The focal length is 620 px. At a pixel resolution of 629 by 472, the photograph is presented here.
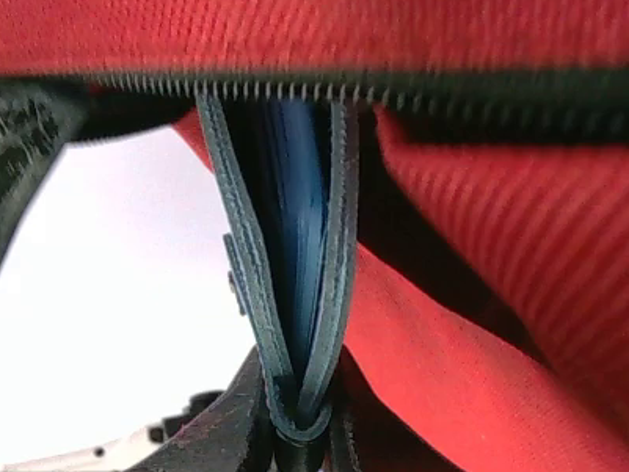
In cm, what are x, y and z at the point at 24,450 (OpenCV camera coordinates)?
(-36.0, 26.6, 74.5)

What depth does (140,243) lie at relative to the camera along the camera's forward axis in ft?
2.456

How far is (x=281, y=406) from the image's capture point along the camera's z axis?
4.19 inches

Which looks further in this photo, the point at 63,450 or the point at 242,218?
the point at 63,450

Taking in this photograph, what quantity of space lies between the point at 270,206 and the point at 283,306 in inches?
0.69

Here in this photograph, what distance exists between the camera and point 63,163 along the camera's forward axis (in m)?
0.699

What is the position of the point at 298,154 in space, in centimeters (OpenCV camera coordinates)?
(-0.3, -1.3, 10.2)

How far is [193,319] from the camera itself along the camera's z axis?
2.590ft

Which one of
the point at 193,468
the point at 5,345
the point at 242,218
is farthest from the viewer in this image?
the point at 5,345

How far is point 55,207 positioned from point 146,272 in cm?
12.9

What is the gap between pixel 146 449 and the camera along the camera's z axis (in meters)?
0.465

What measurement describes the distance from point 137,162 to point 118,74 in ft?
2.214

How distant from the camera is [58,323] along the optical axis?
28.93 inches

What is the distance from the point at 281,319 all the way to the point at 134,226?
26.35 inches

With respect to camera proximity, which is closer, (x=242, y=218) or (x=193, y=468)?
(x=193, y=468)

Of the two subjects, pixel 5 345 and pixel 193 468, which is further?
pixel 5 345

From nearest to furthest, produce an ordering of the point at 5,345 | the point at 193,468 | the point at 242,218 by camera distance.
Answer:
the point at 193,468, the point at 242,218, the point at 5,345

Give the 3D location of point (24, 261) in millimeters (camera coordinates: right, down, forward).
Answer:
(-333, 29, 705)

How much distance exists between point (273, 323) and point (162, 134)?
66.4 centimetres

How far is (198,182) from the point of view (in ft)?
2.478

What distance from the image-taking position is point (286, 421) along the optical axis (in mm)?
106

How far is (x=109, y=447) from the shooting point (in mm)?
468
